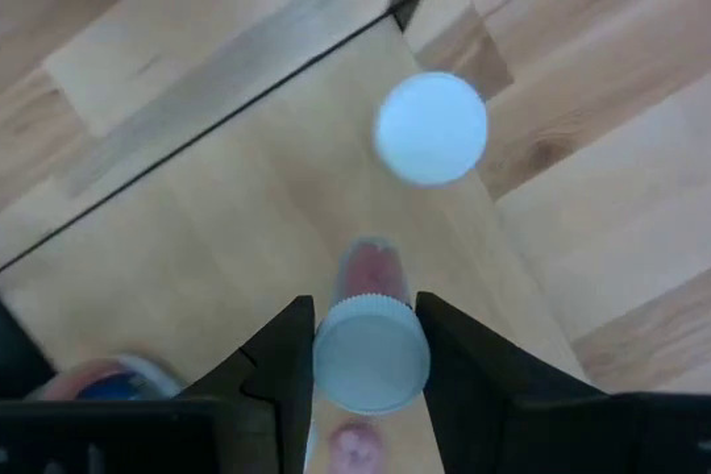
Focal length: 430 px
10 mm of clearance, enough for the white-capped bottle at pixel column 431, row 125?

No

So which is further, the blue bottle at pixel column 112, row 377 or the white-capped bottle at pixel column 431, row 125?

The blue bottle

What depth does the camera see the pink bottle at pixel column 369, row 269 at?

~119 mm

